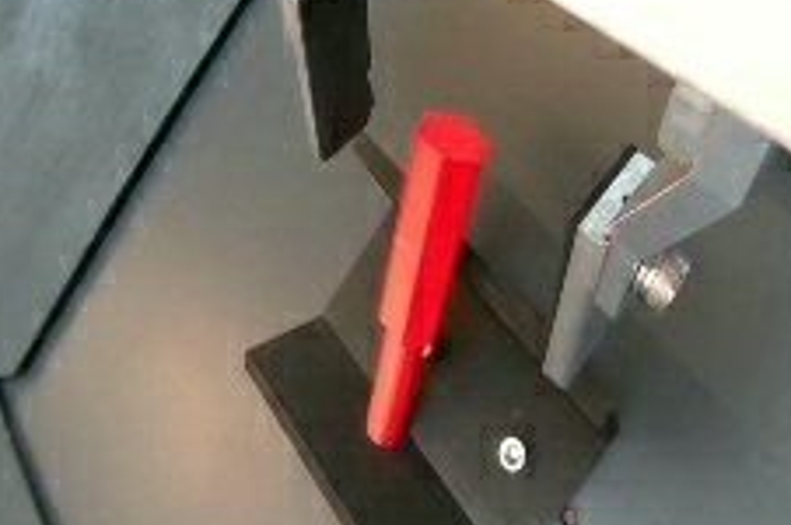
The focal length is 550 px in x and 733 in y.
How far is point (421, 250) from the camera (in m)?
0.166
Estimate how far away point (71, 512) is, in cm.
30.0
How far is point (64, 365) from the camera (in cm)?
32.1
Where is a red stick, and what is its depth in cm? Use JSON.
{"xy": [446, 159], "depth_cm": 15.0}
